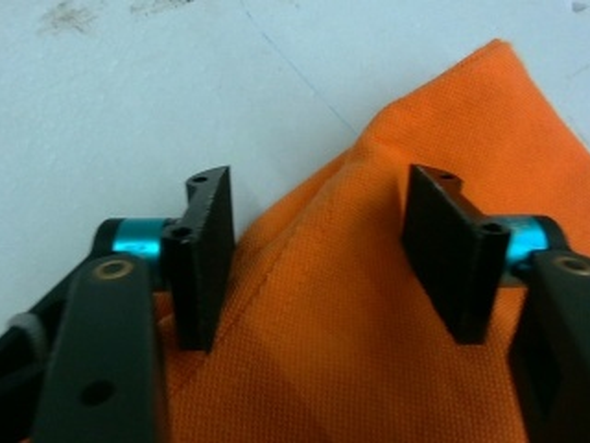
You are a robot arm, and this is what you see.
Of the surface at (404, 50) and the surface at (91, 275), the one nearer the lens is the surface at (91, 275).
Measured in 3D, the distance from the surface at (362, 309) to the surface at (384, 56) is 95 millimetres.
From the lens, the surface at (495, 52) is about 108 millimetres away.
